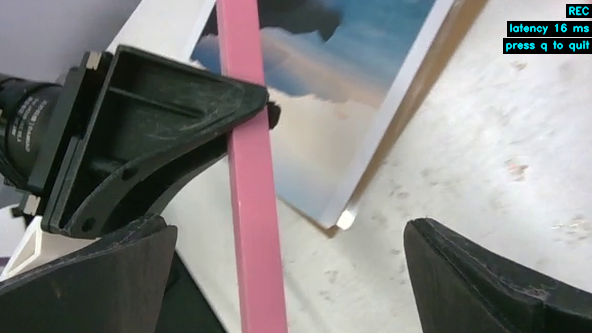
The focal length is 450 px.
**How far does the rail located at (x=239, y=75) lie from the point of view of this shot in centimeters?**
24.1 centimetres

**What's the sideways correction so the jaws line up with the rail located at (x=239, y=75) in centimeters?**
left by 2.7 centimetres

